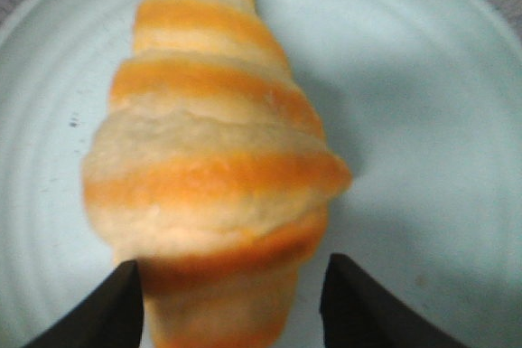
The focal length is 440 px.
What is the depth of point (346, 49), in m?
0.185
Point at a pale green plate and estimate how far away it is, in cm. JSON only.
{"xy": [423, 126], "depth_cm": 17.5}
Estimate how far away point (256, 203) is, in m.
0.121
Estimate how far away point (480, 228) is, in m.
0.161
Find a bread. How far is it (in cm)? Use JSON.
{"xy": [210, 170], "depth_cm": 12.0}
